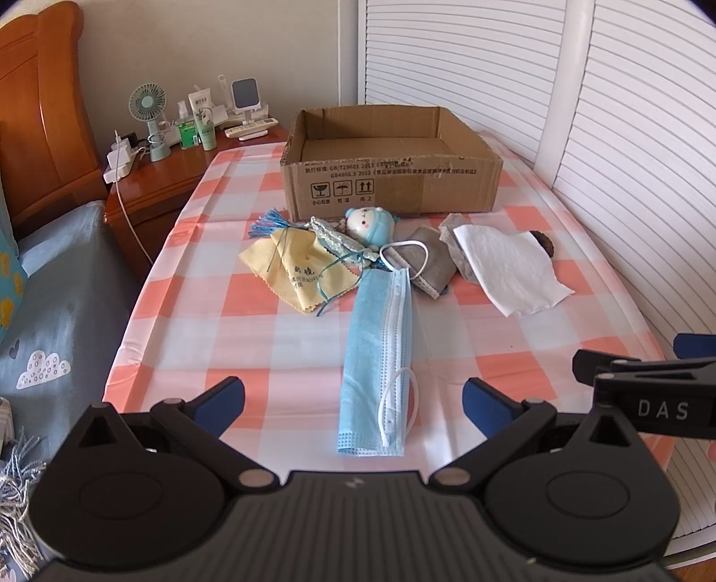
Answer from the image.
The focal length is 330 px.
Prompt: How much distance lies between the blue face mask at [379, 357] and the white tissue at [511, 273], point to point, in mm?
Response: 161 mm

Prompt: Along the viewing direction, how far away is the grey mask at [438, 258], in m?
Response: The grey mask at [438, 258] sits about 0.318 m away.

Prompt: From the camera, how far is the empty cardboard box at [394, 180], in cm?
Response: The empty cardboard box at [394, 180] sits about 35.0 cm away.

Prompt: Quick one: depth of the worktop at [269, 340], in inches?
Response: The depth is 10.9 in.

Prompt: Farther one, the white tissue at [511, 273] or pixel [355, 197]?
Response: Pixel [355, 197] is the farther one.

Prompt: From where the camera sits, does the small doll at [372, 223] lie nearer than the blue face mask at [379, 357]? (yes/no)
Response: no

